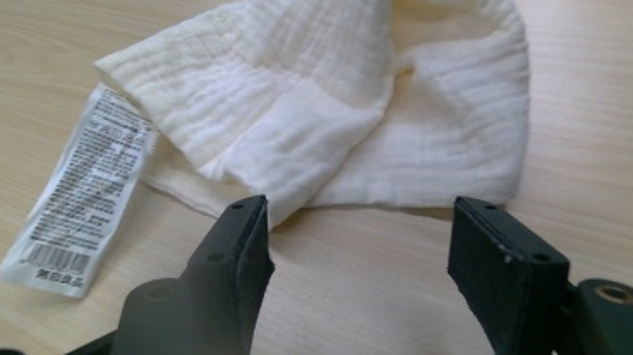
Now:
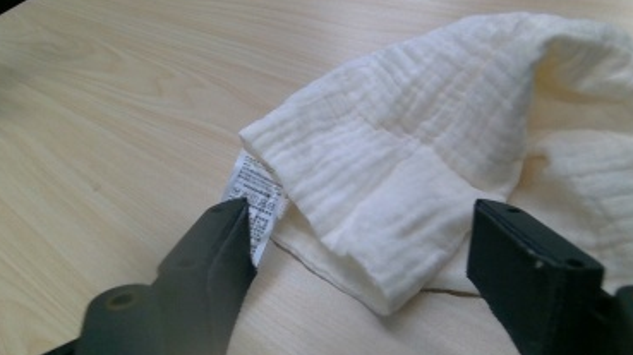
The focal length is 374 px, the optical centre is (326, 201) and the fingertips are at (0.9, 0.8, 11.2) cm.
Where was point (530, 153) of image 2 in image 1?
[399, 67]
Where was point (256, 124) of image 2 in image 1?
[115, 54]
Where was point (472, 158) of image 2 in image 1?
[347, 78]
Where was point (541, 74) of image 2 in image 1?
out of view
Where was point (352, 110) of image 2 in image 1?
[229, 51]
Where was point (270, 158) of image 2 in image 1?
[134, 89]
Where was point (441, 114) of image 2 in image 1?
[316, 42]
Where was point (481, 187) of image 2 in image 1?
[359, 106]
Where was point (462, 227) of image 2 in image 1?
[344, 140]
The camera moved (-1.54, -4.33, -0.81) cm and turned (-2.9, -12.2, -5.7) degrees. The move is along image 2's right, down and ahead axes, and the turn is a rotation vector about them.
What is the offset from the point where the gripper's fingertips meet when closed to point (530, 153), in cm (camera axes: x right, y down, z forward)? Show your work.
Same point in image 1: (399, 67)
Lens distortion: small
Corrected for the turn = (399, 67) rotated by (2.9, 12.2, 5.7) degrees = (505, 47)
Disparity in y = 47 − 153 = -106 px
Pixels from centre = 47 − 201 = -154 px
Depth = (focal length × move down − pixels from centre × move ahead) ÷ disparity = (374 × (-4.33) − (-154) × (-0.81)) ÷ (-106) = (-1619.42 − 124.74) ÷ (-106) = -1744.16 ÷ (-106) = 16.5 cm
Right of the camera ≈ 9.2 cm
Down from the camera ≈ -2.1 cm
From the fingertips = (right, down, depth) − fingertips = (9.2, -2.1, 16.5) − (0.9, 0.8, 11.2) = (8.3, -2.9, 5.3) cm
Between the fingers? no
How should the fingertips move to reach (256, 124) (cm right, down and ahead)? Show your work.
Same point in image 1: (115, 54)
Lens distortion: small
Corrected for the turn = (115, 54) rotated by (2.9, 12.2, 5.7) degrees = (222, 30)
Disparity in y = 30 − 124 = -94 px
Pixels from centre = 30 − 201 = -171 px
Depth = (focal length × move down − pixels from centre × move ahead) ÷ disparity = (374 × (-4.33) − (-171) × (-0.81)) ÷ (-94) = (-1619.42 − 138.51) ÷ (-94) = -1757.93 ÷ (-94) = 18.7 cm
Right of the camera = (x − centre x) × depth ÷ focal length = (256 − 326) × 18.7 ÷ 374 = -3.5 cm
Down from the camera = (y − centre y) × depth ÷ focal length = (124 − 201) × 18.7 ÷ 374 = -3.8 cm
From the fingertips = (right, down, depth) − fingertips = (-3.5, -3.8, 18.7) − (0.9, 0.8, 11.2) = (-4.4, -4.6, 7.5) cm
Between the fingers? no
